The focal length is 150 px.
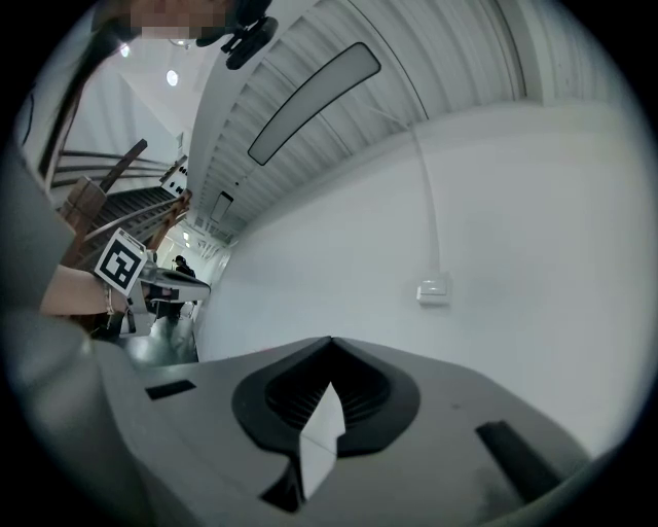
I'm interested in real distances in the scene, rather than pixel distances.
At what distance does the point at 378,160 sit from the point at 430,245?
815 millimetres

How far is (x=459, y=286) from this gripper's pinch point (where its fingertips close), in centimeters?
45.8

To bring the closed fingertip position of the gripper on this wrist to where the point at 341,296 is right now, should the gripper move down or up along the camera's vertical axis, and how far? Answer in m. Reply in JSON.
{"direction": "down", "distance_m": 0.101}

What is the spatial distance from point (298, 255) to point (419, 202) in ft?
2.54

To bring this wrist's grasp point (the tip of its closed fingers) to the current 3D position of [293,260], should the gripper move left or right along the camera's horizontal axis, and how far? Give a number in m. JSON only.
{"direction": "left", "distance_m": 0.238}

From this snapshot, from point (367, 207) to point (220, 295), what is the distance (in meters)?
2.48

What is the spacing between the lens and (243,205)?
2687 millimetres

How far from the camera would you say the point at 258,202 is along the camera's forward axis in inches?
97.92

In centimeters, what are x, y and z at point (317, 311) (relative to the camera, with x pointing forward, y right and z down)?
(67.9, -5.5, 23.3)

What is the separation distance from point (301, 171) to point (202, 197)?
2.71m

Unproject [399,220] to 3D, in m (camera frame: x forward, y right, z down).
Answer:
(0.614, 0.298, -0.167)

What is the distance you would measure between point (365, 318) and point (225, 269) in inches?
121.97

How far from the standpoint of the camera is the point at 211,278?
3.69 metres

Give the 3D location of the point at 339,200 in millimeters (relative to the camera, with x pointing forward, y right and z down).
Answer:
(1027, 73, -413)

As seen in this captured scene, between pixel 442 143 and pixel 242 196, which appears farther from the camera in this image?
pixel 242 196

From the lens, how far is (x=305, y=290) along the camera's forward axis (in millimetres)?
804

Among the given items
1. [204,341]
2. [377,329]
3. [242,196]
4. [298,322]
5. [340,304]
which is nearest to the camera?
[377,329]

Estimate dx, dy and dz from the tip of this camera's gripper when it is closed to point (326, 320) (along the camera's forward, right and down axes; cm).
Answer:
(51.4, -0.5, 20.1)

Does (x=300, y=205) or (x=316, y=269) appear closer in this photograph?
(x=316, y=269)

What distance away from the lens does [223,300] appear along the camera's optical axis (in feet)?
6.22

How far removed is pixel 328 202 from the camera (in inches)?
44.15

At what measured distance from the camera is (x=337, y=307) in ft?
2.03

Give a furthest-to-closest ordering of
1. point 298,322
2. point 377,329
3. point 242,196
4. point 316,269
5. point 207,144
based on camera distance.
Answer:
point 242,196, point 207,144, point 316,269, point 298,322, point 377,329

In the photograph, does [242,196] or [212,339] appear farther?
[242,196]

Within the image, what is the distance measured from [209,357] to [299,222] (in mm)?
1926

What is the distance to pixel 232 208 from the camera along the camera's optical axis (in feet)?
9.37

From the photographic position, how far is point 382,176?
83.7cm
